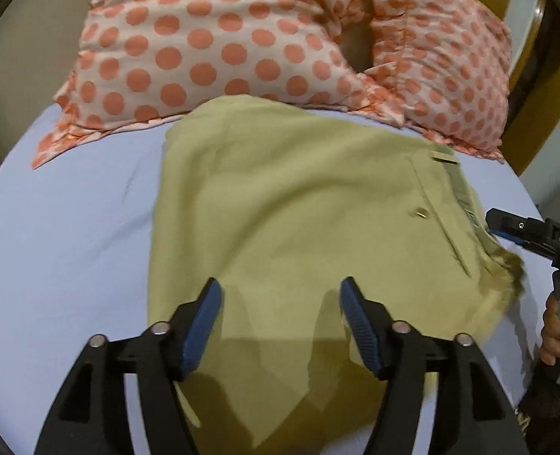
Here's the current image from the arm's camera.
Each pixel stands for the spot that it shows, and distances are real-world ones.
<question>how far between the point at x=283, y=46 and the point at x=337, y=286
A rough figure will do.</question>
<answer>approx. 27 centimetres</answer>
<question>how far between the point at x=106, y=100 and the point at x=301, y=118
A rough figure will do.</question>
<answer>approx. 22 centimetres</answer>
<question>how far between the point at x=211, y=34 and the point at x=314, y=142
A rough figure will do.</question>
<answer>approx. 18 centimetres</answer>
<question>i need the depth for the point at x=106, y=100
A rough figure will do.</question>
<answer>approx. 18 centimetres</answer>
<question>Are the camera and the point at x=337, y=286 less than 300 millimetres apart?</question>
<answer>yes</answer>
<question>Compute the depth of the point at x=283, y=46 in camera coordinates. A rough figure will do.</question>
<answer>approx. 22 centimetres</answer>
